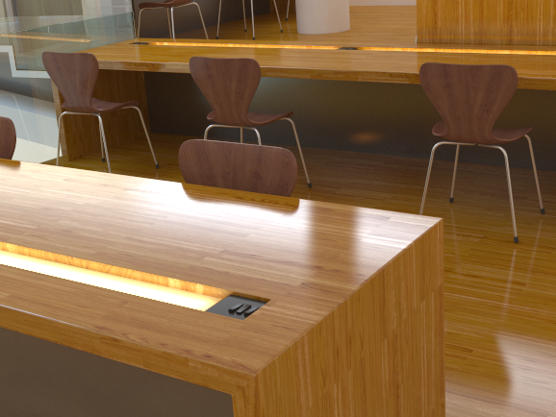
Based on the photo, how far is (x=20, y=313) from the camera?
1.59 metres

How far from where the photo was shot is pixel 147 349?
1.43m

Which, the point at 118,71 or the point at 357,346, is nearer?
the point at 357,346

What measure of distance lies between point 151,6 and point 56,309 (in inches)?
182

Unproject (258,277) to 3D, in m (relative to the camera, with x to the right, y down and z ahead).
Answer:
(-0.04, 0.13, 1.67)

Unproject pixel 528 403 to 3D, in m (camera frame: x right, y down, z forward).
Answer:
(0.66, 0.51, 2.28)

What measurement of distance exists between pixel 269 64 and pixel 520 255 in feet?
5.01

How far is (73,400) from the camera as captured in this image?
1.61 m

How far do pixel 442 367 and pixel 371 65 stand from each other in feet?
6.83

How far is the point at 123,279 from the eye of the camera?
176cm

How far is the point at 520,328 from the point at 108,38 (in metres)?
3.41

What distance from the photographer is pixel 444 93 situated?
10.8ft

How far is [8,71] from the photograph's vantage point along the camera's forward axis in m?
4.67

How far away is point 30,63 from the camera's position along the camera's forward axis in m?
4.78

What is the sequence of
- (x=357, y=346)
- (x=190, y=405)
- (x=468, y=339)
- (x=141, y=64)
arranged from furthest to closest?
(x=141, y=64) → (x=468, y=339) → (x=357, y=346) → (x=190, y=405)

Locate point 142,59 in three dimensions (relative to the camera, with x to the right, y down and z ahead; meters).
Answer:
(-0.72, -0.79, 4.50)

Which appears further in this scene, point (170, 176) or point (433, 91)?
point (170, 176)

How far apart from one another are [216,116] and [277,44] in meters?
0.92

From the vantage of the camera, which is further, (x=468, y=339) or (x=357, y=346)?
(x=468, y=339)

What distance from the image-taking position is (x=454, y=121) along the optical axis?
131 inches

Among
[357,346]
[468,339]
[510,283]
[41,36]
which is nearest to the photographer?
[357,346]

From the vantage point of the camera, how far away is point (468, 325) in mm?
2710

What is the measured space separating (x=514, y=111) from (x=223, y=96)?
144cm
